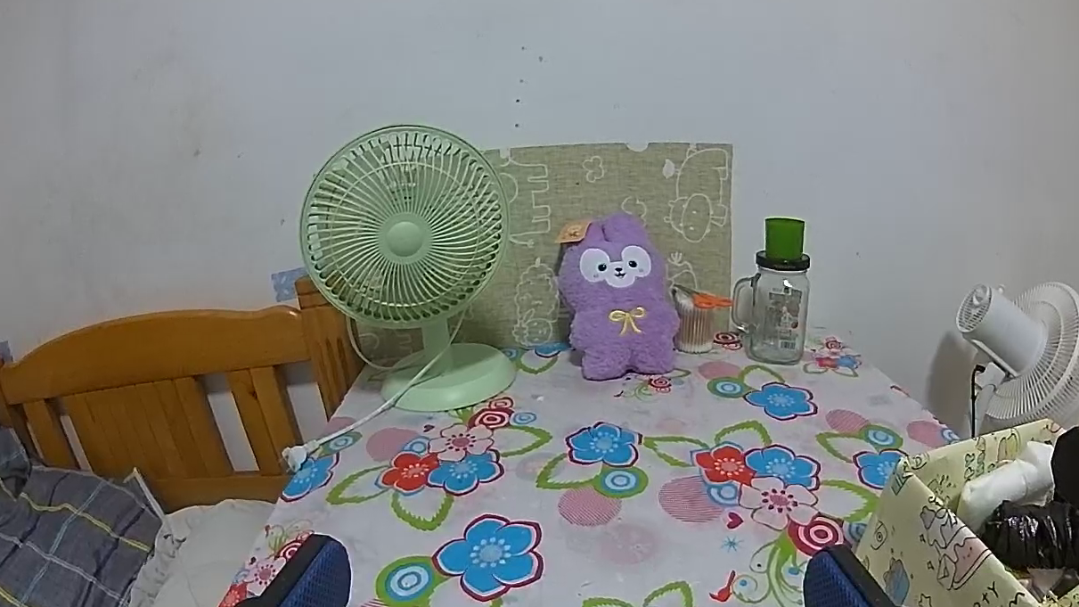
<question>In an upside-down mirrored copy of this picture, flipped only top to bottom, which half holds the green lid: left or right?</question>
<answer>right</answer>
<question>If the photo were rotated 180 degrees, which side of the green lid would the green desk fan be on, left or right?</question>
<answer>right</answer>
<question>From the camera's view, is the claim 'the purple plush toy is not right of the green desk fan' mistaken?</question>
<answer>yes</answer>
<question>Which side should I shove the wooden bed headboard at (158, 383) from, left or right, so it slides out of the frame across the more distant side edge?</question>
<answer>left</answer>
